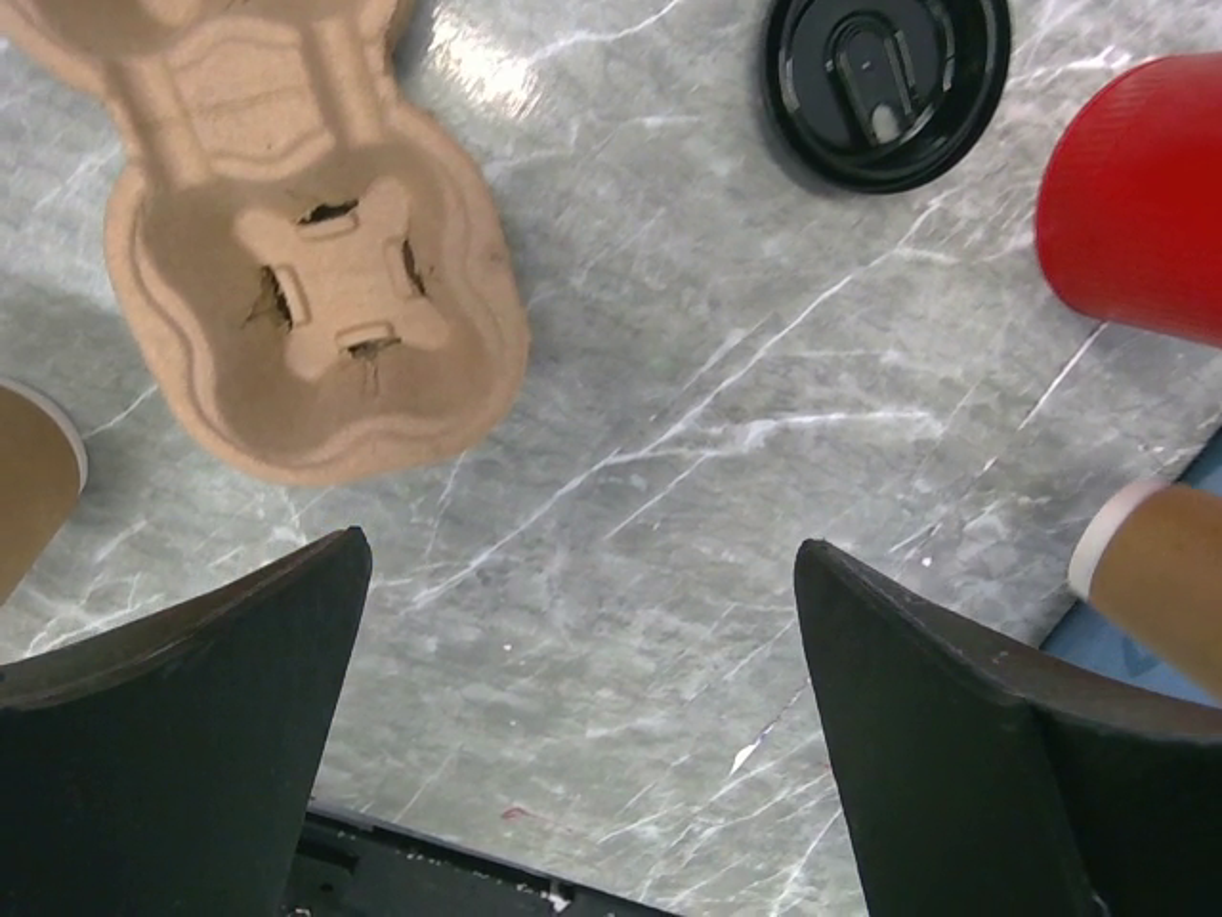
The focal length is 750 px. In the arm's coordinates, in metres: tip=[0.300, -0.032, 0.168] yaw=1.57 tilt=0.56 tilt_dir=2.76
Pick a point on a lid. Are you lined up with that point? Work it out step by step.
Lid: at (881, 86)
Where the gripper would land: (506, 366)
Gap right in the image ≈ 0.140 m
Gap up in the image ≈ 0.103 m
Image right, in the arm's axes = (cos(yaw), sin(yaw)) = (cos(1.57), sin(1.57)) = (0.001, 1.000)
Image up, in the arm's axes = (-sin(yaw), cos(yaw)) = (-1.000, 0.001)
Move = gap right × image right + gap up × image up = 0.140 × (0.001, 1.000) + 0.103 × (-1.000, 0.001) = (-0.103, 0.140) m
Goal = tip + move = (0.300, -0.032) + (-0.103, 0.140) = (0.197, 0.108) m
Length of the move = √((-0.103)² + 0.140²) = 0.174 m
Lined up (within 0.02 m)? 0.174 ≥ 0.02, so no
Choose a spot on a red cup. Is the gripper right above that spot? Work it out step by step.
Red cup: at (1131, 195)
Where the gripper would land: (506, 366)
Gap right in the image ≈ 0.223 m
Gap up in the image ≈ 0.067 m
Image right, in the arm's axes = (cos(yaw), sin(yaw)) = (cos(1.57), sin(1.57)) = (0.001, 1.000)
Image up, in the arm's axes = (-sin(yaw), cos(yaw)) = (-1.000, 0.001)
Move = gap right × image right + gap up × image up = 0.223 × (0.001, 1.000) + 0.067 × (-1.000, 0.001) = (-0.067, 0.223) m
Goal = tip + move = (0.300, -0.032) + (-0.067, 0.223) = (0.233, 0.191) m
Length of the move = √((-0.067)² + 0.223²) = 0.233 m
Lined up (within 0.02 m)? 0.233 ≥ 0.02, so no
